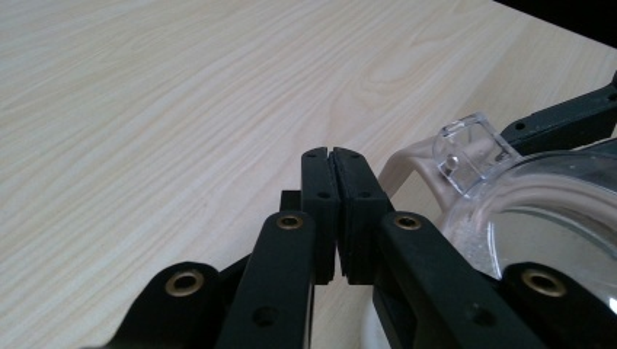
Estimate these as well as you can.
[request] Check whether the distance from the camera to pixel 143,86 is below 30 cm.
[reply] yes
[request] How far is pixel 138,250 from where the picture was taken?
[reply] 16.9 cm
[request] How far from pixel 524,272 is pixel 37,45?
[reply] 35.3 cm
